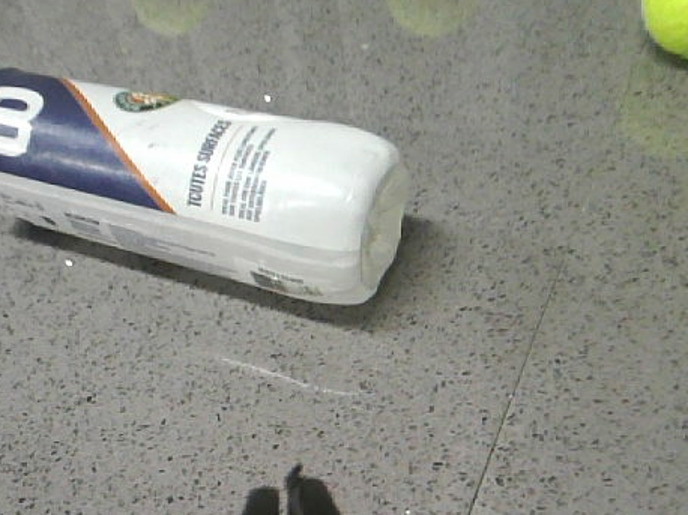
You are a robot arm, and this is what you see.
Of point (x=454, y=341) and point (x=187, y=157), point (x=187, y=157) is higher.
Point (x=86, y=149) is 6.7 cm above the floor.
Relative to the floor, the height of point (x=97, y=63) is 0.0 cm.
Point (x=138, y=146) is 7.0 cm above the floor.
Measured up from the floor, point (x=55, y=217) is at 3.5 cm.
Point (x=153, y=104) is 7.4 cm above the floor.
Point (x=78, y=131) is 7.1 cm above the floor.
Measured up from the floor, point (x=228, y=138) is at 7.3 cm.
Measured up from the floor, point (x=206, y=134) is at 7.4 cm.
